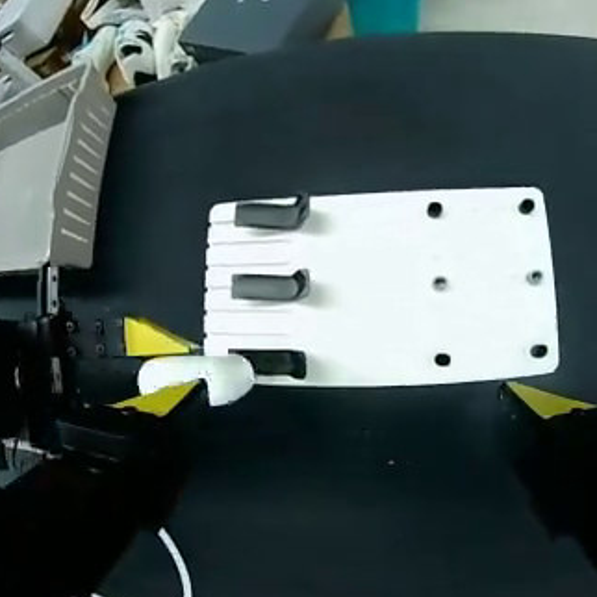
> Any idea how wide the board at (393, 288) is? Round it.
Approx. 16 cm
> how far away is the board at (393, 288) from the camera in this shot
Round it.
Approx. 31 cm
